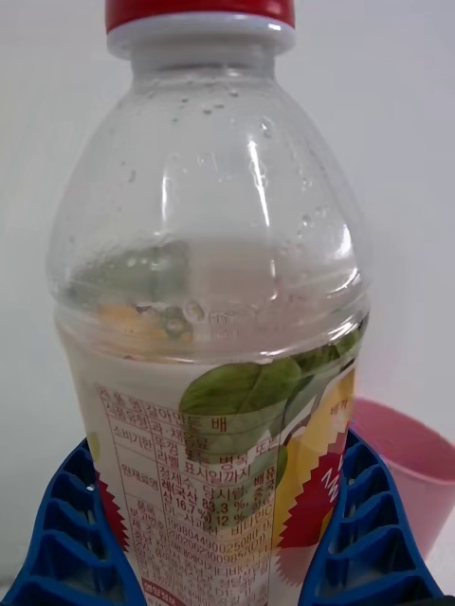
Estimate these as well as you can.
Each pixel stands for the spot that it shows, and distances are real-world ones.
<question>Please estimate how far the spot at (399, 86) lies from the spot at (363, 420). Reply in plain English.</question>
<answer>Taking depth into account, the spot at (399, 86) and the spot at (363, 420) are 16.1 inches apart.</answer>
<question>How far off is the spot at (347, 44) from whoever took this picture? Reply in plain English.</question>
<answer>From the lens, the spot at (347, 44) is about 14.6 inches away.</answer>
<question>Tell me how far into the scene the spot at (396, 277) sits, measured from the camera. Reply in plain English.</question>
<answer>The depth of the spot at (396, 277) is 18.3 inches.</answer>
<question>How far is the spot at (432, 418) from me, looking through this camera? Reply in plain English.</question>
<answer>In camera coordinates, the spot at (432, 418) has a depth of 23.8 inches.</answer>
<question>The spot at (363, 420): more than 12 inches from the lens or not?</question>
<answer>yes</answer>
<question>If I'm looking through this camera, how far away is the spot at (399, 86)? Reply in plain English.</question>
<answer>The spot at (399, 86) sits 15.7 inches from the camera.</answer>
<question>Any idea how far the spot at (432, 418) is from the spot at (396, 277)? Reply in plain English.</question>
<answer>Straight-line distance, the spot at (432, 418) to the spot at (396, 277): 11.4 inches.</answer>
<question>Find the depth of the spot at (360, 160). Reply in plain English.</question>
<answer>In this image, the depth of the spot at (360, 160) is roughly 15.9 inches.</answer>
